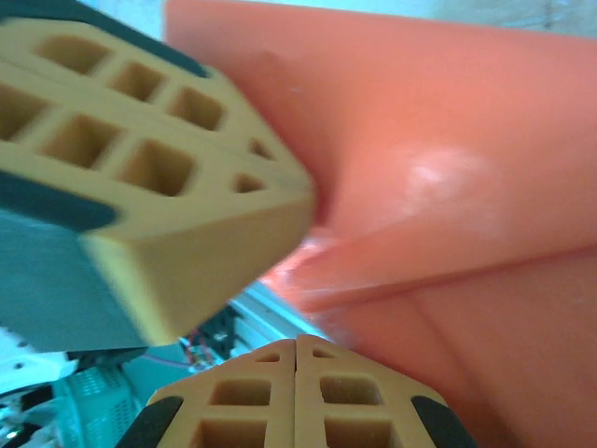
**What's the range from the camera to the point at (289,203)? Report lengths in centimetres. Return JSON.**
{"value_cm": 6.7}

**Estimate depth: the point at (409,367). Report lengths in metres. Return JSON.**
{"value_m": 0.073}

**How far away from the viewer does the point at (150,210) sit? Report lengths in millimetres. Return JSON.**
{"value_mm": 52}

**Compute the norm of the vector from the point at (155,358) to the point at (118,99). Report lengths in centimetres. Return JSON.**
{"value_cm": 66.7}

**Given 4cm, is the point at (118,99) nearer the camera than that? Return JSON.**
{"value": false}

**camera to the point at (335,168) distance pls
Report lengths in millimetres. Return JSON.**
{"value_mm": 73}

